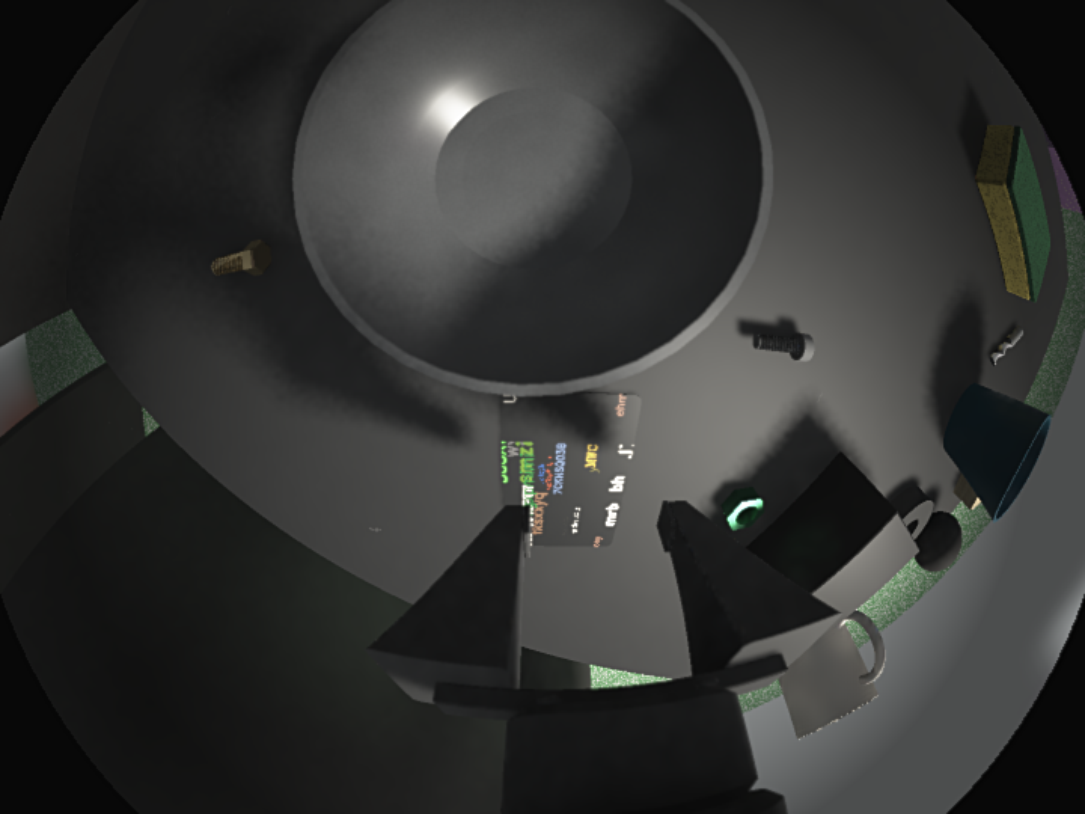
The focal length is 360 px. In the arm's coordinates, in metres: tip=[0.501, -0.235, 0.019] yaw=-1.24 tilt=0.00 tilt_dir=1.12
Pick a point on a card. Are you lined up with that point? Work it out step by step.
Card: pixel (568, 463)
Spot straight below the gripper: (589, 468)
Error right in the image ~ -0.009 m
Error up in the image ~ 0.003 m
Image right, in the arm's axes = (cos(yaw), sin(yaw)) = (cos(-1.24), sin(-1.24)) = (0.325, -0.946)
Image up, in the arm's axes = (-sin(yaw), cos(yaw)) = (0.946, 0.325)
Move = error right * image right + error up * image up = -0.009 * (0.325, -0.946) + 0.003 * (0.946, 0.325) = (0.000, 0.009) m
Goal = tip + move = (0.501, -0.235) + (0.000, 0.009) = (0.501, -0.226) m
Length of the move = sqrt(0.000**2 + 0.009**2) = 0.009 m
Lined up (within 0.02 m)? 0.009 < 0.02, so yes
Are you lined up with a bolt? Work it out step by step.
Bolt: pixel (793, 345)
Spot straight below the gripper: (589, 468)
Error right in the image ~ 0.079 m
Error up in the image ~ 0.060 m
Image right, in the arm's axes = (cos(yaw), sin(yaw)) = (cos(-1.24), sin(-1.24)) = (0.325, -0.946)
Image up, in the arm's axes = (-sin(yaw), cos(yaw)) = (0.946, 0.325)
Move = error right * image right + error up * image up = 0.079 * (0.325, -0.946) + 0.060 * (0.946, 0.325) = (0.082, -0.055) m
Goal = tip + move = (0.501, -0.235) + (0.082, -0.055) = (0.583, -0.290) m
Length of the move = sqrt(0.082**2 + (-0.055)**2) = 0.099 m
Lined up (within 0.02 m)? 0.099 >= 0.02, so no
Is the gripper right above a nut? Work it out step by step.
Nut: pixel (740, 501)
Spot straight below the gripper: (589, 468)
Error right in the image ~ 0.074 m
Error up in the image ~ -0.017 m
Image right, in the arm's axes = (cos(yaw), sin(yaw)) = (cos(-1.24), sin(-1.24)) = (0.325, -0.946)
Image up, in the arm's axes = (-sin(yaw), cos(yaw)) = (0.946, 0.325)
Move = error right * image right + error up * image up = 0.074 * (0.325, -0.946) + (-0.017) * (0.946, 0.325) = (0.008, -0.076) m
Goal = tip + move = (0.501, -0.235) + (0.008, -0.076) = (0.509, -0.311) m
Length of the move = sqrt(0.008**2 + (-0.076)**2) = 0.076 m
Lined up (within 0.02 m)? 0.076 >= 0.02, so no
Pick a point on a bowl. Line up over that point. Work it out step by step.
Bowl: pixel (532, 187)
Spot straight below the gripper: (589, 468)
Error right in the image ~ -0.021 m
Error up in the image ~ 0.108 m
Image right, in the arm's axes = (cos(yaw), sin(yaw)) = (cos(-1.24), sin(-1.24)) = (0.325, -0.946)
Image up, in the arm's axes = (-sin(yaw), cos(yaw)) = (0.946, 0.325)
Move = error right * image right + error up * image up = -0.021 * (0.325, -0.946) + 0.108 * (0.946, 0.325) = (0.095, 0.055) m
Goal = tip + move = (0.501, -0.235) + (0.095, 0.055) = (0.596, -0.180) m
Length of the move = sqrt(0.095**2 + 0.055**2) = 0.110 m
Lined up already (within 0.02 m)? 0.110 >= 0.02, so no
